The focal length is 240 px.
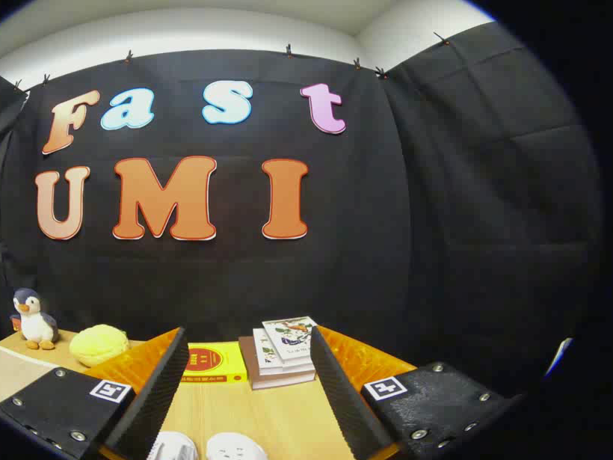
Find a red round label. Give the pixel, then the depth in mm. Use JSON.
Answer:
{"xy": [213, 363], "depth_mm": 481}

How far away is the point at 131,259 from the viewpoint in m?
0.658

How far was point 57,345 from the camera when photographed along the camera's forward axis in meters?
0.357

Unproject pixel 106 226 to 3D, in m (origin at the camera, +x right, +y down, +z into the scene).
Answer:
(-0.665, -0.015, 0.627)

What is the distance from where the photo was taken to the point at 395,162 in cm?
99.0

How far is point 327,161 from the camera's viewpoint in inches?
35.09

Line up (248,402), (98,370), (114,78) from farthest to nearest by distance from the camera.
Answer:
(114,78) > (248,402) > (98,370)

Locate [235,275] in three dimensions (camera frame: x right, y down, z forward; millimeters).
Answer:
(-233, 176, 777)

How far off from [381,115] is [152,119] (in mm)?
970

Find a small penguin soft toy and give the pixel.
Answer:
[33, 319]

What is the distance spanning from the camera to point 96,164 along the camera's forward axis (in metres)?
0.607

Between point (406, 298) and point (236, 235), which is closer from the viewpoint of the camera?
point (236, 235)

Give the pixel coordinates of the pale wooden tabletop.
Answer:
(279, 422)

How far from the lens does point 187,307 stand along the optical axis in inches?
28.36

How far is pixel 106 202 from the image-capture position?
2.053 feet

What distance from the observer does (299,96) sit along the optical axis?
2.831 feet

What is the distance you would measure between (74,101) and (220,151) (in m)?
0.777

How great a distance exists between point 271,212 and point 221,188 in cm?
19.3

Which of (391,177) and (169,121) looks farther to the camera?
(391,177)

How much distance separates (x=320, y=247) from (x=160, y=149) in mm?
690

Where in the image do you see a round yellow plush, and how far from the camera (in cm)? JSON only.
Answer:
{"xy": [99, 345], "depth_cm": 35.8}
